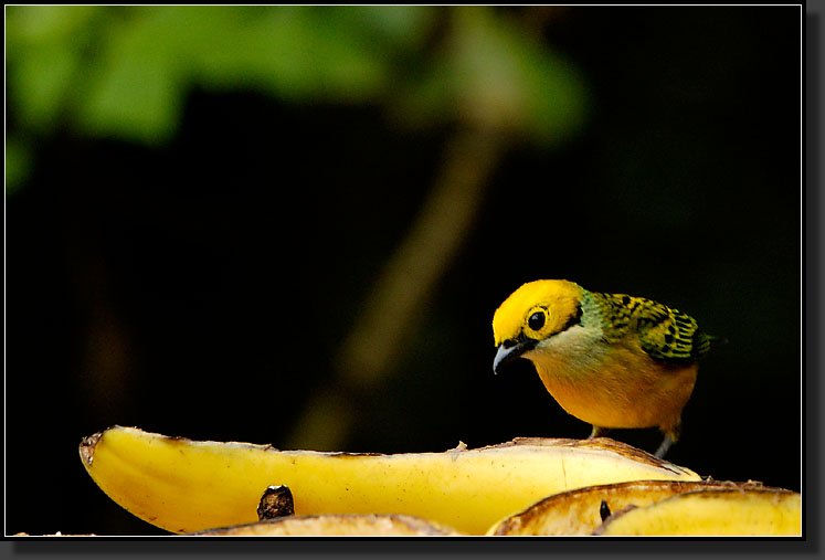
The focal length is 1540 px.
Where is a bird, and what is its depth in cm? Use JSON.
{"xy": [603, 355], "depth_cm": 56.4}
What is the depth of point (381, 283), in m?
0.716
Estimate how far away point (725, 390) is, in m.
0.601
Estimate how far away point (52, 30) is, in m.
0.642
